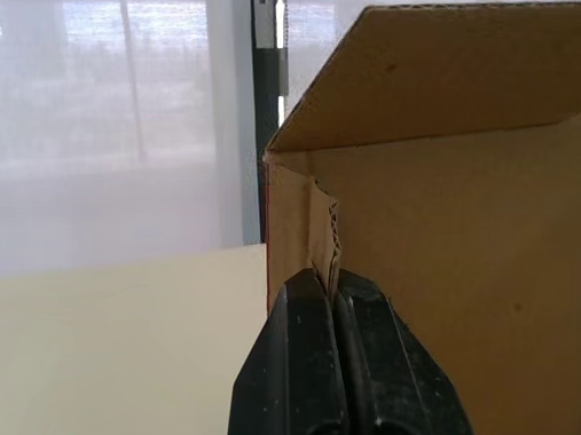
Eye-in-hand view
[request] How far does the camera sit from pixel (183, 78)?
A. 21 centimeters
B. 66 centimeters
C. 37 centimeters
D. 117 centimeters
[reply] B. 66 centimeters
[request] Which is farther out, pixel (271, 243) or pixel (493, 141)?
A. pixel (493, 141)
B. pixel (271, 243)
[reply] A. pixel (493, 141)
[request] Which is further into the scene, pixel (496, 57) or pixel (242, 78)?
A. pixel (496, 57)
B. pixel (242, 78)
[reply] B. pixel (242, 78)
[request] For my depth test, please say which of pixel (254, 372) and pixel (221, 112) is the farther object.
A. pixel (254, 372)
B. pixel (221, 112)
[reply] B. pixel (221, 112)
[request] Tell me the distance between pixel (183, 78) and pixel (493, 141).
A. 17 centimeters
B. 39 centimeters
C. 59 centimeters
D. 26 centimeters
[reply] C. 59 centimeters
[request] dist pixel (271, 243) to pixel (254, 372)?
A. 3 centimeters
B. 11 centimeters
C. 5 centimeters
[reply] C. 5 centimeters
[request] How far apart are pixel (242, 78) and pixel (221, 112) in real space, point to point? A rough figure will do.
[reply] 6 centimeters
